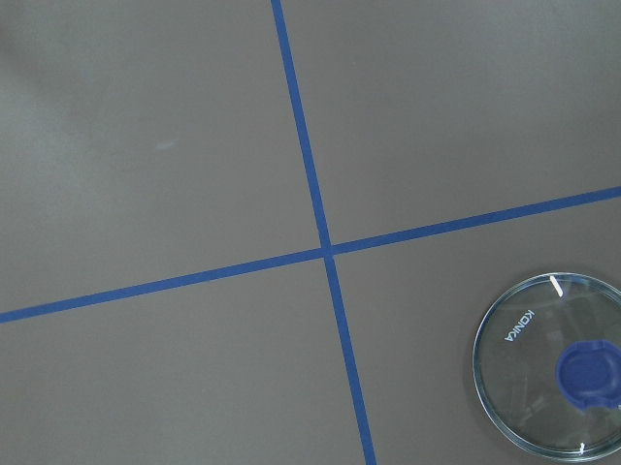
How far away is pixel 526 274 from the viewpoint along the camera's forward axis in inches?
17.55

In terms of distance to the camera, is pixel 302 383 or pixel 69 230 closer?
pixel 302 383

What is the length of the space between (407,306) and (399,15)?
307 mm

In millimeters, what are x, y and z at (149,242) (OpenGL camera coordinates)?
(-167, -9, -470)

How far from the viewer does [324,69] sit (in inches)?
18.82

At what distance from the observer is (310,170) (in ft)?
1.536

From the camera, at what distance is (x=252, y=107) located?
478mm

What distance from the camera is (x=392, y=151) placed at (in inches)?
18.32

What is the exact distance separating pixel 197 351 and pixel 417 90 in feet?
1.154

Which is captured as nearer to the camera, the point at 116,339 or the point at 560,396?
the point at 560,396

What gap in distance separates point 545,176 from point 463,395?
0.767ft

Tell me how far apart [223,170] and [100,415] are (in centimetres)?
28.0

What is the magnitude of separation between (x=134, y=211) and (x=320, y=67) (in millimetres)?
249

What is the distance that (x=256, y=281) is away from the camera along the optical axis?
460 mm

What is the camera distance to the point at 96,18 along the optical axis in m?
0.498

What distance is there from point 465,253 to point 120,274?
353mm

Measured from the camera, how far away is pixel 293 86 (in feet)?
1.569

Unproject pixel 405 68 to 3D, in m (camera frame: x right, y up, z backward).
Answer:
(0.099, 0.175, -0.473)

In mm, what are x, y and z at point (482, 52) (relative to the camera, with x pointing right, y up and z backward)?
(180, 190, -471)

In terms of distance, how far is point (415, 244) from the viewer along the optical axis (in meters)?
0.455
